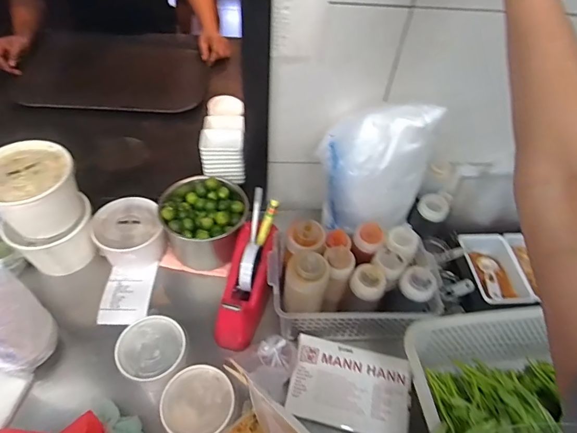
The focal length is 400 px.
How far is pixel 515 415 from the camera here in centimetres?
47.4

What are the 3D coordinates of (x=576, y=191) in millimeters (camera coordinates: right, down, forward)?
(198, -17, 279)

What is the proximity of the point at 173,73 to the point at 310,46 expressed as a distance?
59.2 cm

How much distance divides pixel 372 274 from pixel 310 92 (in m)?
0.312

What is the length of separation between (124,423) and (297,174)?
493 millimetres

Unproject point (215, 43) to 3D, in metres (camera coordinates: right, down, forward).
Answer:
(-0.205, -0.488, 1.141)

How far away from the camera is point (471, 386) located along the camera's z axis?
0.551 m

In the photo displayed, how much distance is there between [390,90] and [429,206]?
214 mm

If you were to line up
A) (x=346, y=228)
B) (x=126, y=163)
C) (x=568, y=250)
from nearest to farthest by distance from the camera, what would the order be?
(x=568, y=250), (x=346, y=228), (x=126, y=163)

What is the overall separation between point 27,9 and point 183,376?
44.91 inches

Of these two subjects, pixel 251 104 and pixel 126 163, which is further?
pixel 126 163

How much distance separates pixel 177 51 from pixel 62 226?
0.617 metres

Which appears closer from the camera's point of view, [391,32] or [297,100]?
[391,32]

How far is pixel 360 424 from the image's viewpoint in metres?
0.565

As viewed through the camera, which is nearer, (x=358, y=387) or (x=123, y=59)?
(x=358, y=387)

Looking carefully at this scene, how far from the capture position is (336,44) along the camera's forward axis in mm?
614

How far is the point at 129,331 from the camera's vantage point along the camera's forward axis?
1.959 feet

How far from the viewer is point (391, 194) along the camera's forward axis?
0.669 meters

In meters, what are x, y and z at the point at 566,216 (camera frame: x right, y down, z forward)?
(0.190, 0.000, 0.276)

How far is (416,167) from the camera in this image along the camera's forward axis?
2.134ft

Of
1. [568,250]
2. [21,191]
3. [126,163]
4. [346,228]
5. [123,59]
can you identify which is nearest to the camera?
[568,250]

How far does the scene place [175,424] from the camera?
0.530 metres

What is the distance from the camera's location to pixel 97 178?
0.842 metres
